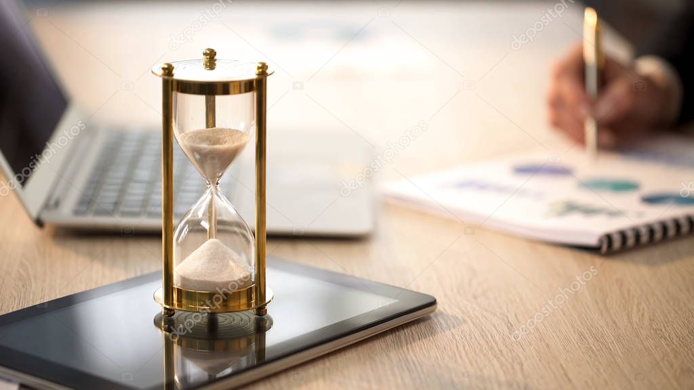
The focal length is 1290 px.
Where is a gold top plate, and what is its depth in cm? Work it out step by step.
Pixel: (211, 75)
Edges: (152, 72), (271, 74)
Size in the image = sqrt((271 - 152)^2 + (74 - 72)^2) = 119 px
Actual size ≈ 6.5 cm
Distance = focal length * actual size / size in the image = 1290 * 6.5 / 119 = 70.5 cm
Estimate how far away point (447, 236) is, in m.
0.90
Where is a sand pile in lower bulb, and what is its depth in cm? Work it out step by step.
Pixel: (212, 269)
Edges: (174, 271), (250, 267)
Size in the image = sqrt((250 - 174)^2 + (271 - 267)^2) = 76 px
Actual size ≈ 4.3 cm
Distance = focal length * actual size / size in the image = 1290 * 4.3 / 76 = 73.0 cm
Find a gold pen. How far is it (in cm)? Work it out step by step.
Pixel: (593, 72)
Edges: (593, 8), (593, 158)
Size in the image = 158 - 8 = 150 px
Actual size ≈ 13.6 cm
Distance = focal length * actual size / size in the image = 1290 * 13.6 / 150 = 117.0 cm
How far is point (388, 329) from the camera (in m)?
0.73
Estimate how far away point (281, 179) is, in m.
0.97
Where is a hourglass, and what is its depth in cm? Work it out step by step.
Pixel: (212, 221)
Edges: (210, 49), (212, 313)
Size in the image = sqrt((212 - 210)^2 + (313 - 49)^2) = 264 px
Actual size ≈ 14.8 cm
Distance = focal length * actual size / size in the image = 1290 * 14.8 / 264 = 72.3 cm
